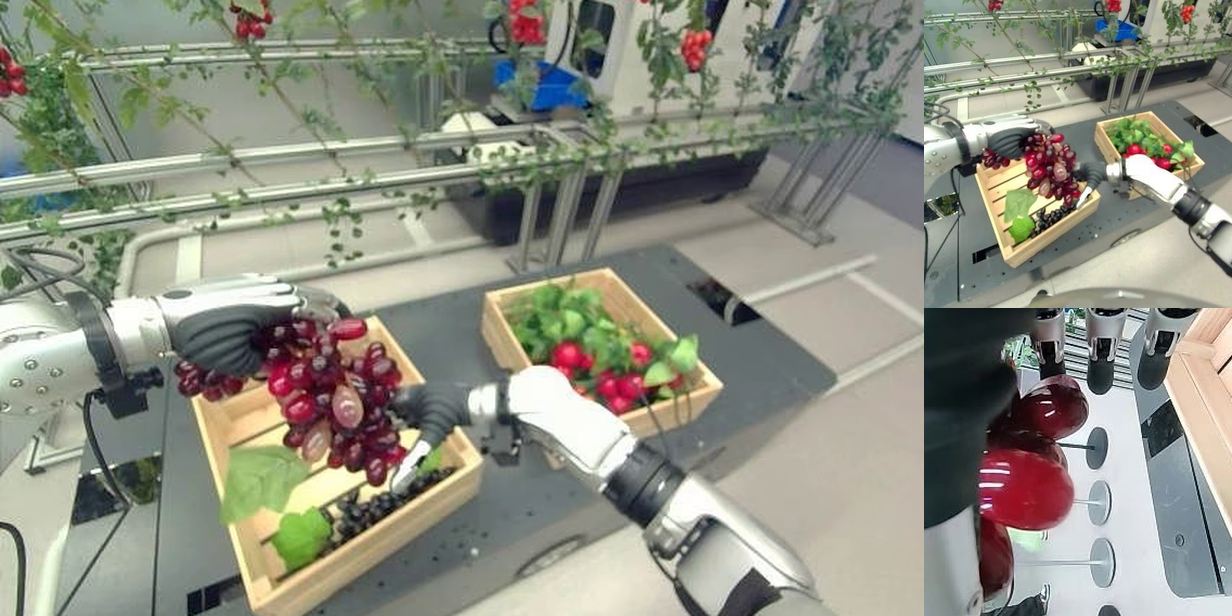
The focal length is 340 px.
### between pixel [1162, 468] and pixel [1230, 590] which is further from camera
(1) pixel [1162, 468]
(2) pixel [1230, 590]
1

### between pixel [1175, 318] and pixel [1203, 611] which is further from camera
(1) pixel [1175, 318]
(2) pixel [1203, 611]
2

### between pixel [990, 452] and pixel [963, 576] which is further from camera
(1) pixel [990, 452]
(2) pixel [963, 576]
1

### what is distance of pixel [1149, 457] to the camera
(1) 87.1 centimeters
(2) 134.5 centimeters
1

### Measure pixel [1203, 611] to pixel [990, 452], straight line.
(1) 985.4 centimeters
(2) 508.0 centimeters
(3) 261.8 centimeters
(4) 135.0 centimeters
4

